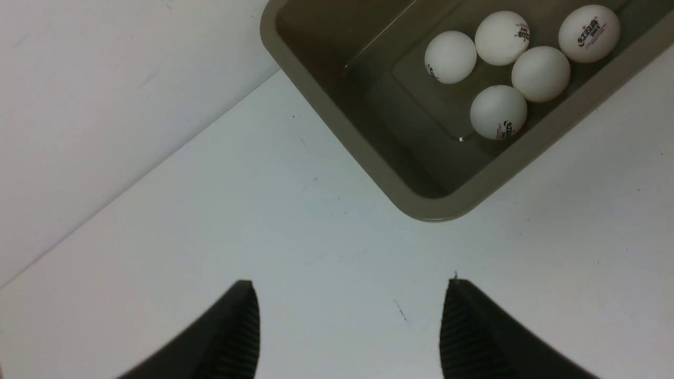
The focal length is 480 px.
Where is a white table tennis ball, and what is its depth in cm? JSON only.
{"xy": [502, 35], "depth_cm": 35.3}
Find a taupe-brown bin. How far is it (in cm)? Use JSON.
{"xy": [345, 45], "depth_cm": 40.9}
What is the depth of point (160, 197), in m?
0.47
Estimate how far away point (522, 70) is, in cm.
34.7
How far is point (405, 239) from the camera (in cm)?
37.5
